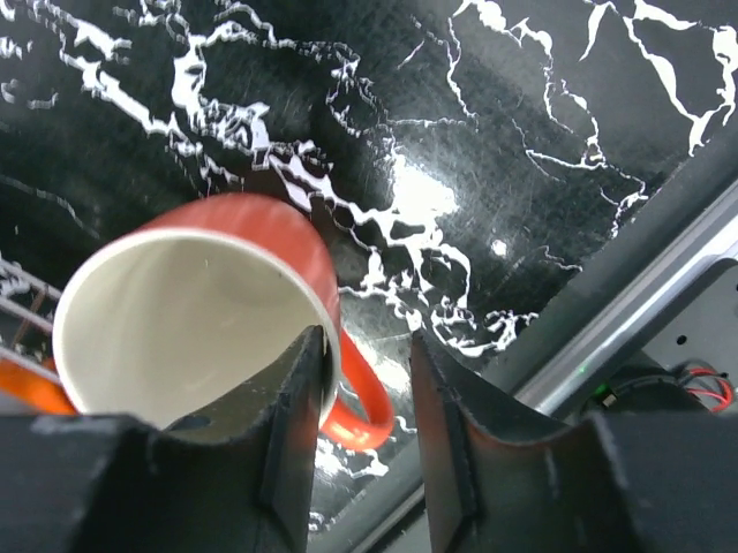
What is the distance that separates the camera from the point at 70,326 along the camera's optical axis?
12.7cm

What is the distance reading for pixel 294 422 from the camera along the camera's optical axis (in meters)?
0.080

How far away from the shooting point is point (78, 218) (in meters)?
0.215

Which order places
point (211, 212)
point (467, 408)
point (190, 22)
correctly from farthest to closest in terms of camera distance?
1. point (190, 22)
2. point (211, 212)
3. point (467, 408)

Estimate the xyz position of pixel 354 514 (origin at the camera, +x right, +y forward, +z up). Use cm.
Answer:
(-1.2, 29.4, -15.3)

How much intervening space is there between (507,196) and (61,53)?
20.9 cm

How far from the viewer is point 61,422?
0.034 meters

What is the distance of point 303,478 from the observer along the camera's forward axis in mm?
90

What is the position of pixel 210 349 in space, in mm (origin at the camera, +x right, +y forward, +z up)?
(-69, 191, -29)

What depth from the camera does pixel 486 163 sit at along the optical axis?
8.52 inches

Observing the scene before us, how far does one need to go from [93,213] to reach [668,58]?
27.8 centimetres

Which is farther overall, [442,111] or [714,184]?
[714,184]

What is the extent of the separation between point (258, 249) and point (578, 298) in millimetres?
192

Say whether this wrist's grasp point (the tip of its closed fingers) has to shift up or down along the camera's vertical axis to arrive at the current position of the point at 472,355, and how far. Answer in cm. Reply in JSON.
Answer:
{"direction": "down", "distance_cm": 2.2}

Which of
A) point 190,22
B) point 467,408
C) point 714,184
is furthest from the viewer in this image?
point 714,184

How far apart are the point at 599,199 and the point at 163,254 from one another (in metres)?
0.203

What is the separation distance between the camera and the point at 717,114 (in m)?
0.214

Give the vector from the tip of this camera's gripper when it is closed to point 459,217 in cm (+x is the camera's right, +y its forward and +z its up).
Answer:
(4.5, 7.6, 5.1)

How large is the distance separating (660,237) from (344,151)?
0.173 meters

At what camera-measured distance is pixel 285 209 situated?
0.190 meters

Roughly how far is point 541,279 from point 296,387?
0.590 feet

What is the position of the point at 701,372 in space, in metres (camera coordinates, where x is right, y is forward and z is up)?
(0.185, 0.252, -0.052)

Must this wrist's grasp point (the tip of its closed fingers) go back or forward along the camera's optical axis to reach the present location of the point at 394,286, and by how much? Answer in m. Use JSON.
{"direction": "forward", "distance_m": 0.088}

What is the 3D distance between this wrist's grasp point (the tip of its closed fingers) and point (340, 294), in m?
0.090

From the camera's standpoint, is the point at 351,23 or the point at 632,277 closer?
the point at 351,23

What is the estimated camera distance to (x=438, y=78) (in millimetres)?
202

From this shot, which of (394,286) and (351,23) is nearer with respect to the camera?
(351,23)
